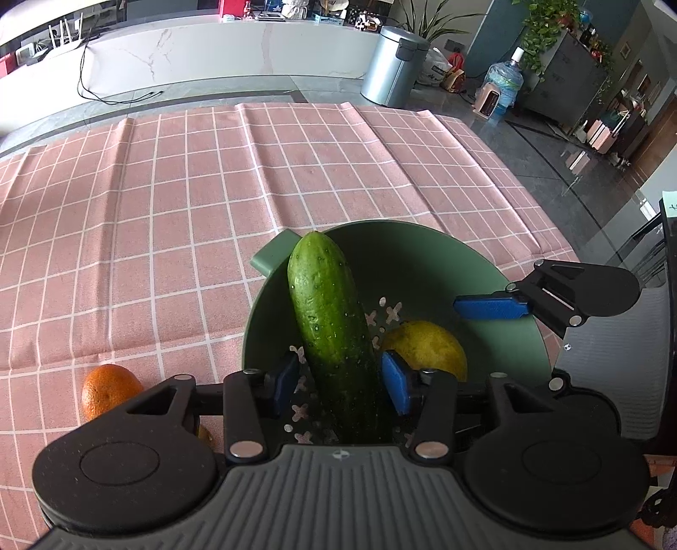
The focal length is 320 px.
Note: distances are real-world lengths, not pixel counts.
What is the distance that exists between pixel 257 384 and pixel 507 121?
253.3 cm

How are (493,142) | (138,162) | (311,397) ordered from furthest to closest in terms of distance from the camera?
(493,142) → (138,162) → (311,397)

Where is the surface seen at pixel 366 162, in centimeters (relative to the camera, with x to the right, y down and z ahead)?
(3.3, -14.9, 37.3)

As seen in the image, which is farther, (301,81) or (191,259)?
(301,81)

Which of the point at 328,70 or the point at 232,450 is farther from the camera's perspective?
the point at 328,70

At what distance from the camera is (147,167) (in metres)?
0.29

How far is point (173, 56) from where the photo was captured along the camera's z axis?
100.7 cm

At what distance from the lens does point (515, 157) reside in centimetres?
152.7

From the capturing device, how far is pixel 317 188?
326mm

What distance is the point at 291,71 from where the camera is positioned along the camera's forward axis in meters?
1.34

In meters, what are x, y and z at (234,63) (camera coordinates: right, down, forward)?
(-0.503, -1.050, 1.183)

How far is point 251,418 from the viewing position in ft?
0.24

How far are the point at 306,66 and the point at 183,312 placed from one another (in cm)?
160.7

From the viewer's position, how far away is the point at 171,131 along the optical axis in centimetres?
32.9

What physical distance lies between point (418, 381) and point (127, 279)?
23.5 cm

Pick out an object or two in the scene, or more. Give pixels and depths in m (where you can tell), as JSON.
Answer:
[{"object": "orange", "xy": [110, 389], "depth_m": 0.143}, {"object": "metal bin", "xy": [395, 63], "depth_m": 1.176}, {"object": "cucumber", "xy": [330, 321], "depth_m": 0.156}, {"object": "water jug", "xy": [503, 80]}, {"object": "green colander bowl", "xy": [423, 262], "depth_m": 0.226}]

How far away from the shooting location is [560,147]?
82.60 inches

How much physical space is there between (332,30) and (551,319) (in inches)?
66.13
